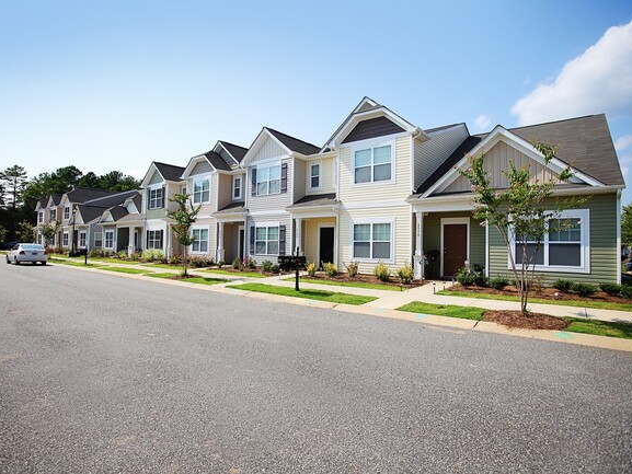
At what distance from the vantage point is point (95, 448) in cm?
307

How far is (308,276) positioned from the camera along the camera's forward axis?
1806 cm

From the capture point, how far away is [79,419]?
3.56 metres

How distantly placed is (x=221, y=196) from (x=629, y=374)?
2440 centimetres

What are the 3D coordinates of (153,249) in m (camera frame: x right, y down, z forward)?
(-14.51, 1.07, 31.08)

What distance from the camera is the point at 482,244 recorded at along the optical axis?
15.8 meters

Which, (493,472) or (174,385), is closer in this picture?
(493,472)

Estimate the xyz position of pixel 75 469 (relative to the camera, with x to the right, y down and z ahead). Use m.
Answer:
(-1.94, 1.87, 2.77)

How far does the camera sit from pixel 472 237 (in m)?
16.2

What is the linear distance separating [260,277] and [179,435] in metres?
15.2

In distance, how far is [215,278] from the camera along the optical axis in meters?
17.8

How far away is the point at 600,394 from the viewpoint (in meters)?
4.56

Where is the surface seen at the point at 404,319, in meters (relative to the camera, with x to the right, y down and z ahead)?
(2.25, 2.09, 9.14)

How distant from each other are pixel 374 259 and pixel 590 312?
30.8 feet

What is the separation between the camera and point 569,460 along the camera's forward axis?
3.12 metres

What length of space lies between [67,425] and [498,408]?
4600mm

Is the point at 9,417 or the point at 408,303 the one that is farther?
the point at 408,303

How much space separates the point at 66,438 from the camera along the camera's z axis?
3.22 meters

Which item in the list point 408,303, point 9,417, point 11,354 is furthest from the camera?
point 408,303

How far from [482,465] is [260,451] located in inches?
73.7

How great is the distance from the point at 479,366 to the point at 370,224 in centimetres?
1292

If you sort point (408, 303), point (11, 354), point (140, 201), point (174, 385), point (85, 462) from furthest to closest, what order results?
point (140, 201) > point (408, 303) > point (11, 354) > point (174, 385) > point (85, 462)

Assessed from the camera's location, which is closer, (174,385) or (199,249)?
(174,385)
